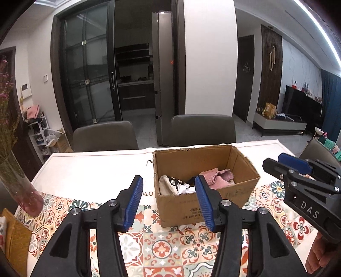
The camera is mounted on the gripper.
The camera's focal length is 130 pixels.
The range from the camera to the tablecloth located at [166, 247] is 25 centimeters.
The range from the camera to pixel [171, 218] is 26 centimeters.
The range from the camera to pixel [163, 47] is 116 centimeters.
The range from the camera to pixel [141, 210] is 35 centimeters.
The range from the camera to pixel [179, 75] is 116 centimeters.
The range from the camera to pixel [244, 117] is 273 centimeters.
